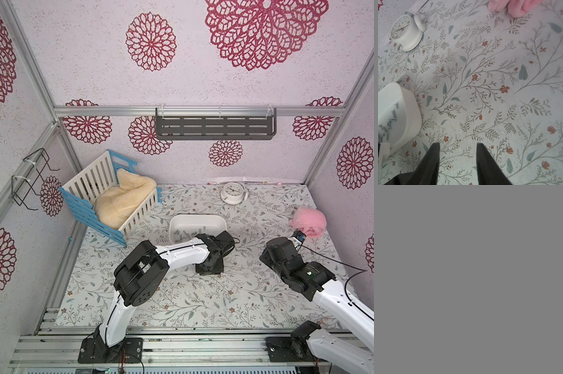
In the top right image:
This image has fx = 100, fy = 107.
Prompt: Please report the left/right offset of the box at <406, 102> from the gripper. In cm, please. No need to be exact.
Response: left: 13 cm

Prompt: For this image, determine the depth of the box at <406, 102>. In cm, please. No need to be exact.
Response: 26 cm

